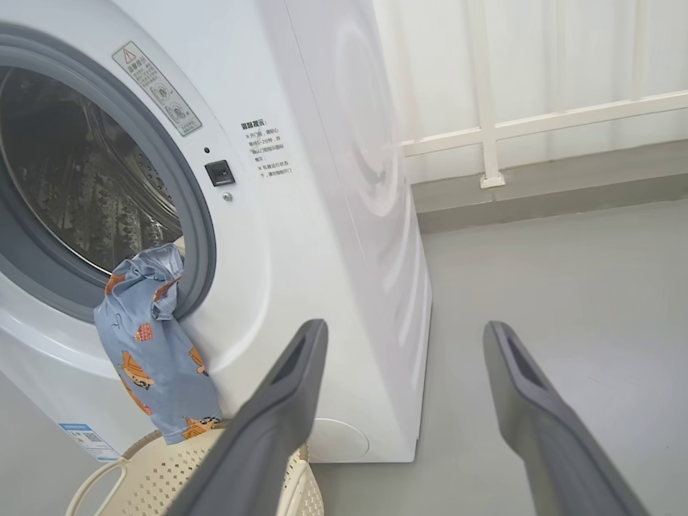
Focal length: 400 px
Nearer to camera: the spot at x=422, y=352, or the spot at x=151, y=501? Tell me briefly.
It looks like the spot at x=151, y=501 is nearer.

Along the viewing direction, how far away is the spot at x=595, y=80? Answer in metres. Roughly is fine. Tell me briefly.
It's 1.08 metres away.

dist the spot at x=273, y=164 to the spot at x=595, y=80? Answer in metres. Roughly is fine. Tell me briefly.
About 1.13 metres, straight-line.

